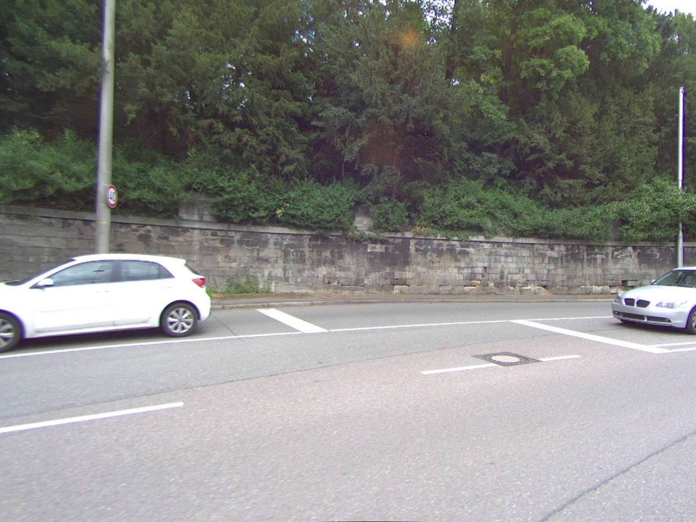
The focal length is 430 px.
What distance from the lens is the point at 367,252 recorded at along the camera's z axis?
15608 millimetres

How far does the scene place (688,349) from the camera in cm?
718

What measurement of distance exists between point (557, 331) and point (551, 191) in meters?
10.6

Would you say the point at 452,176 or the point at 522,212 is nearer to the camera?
the point at 522,212

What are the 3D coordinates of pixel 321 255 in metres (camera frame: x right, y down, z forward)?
(-0.92, -0.20, 15.27)

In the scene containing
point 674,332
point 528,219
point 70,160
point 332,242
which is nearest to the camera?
point 674,332

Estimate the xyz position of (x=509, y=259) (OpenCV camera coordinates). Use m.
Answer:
(6.45, -0.07, 16.75)

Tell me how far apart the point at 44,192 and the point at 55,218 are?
2.32ft

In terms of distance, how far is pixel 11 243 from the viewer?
37.9 feet

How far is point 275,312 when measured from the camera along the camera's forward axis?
1092cm

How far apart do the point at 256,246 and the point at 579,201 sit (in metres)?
14.0

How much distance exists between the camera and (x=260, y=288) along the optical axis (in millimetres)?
14668

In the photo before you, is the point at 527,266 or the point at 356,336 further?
the point at 527,266

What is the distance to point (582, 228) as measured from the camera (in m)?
16.6

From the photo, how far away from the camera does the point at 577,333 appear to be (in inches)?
338

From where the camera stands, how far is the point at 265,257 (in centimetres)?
1479

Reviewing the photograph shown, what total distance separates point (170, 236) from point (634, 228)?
59.4ft

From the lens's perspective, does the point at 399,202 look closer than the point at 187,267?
No

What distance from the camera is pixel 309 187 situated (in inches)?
618

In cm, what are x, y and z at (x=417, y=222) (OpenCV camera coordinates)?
(264, -140, 1610)

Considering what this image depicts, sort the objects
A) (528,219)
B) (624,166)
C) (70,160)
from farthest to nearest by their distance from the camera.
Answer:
(624,166)
(528,219)
(70,160)

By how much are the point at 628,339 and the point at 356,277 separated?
9.10 meters

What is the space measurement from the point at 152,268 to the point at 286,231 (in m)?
7.35
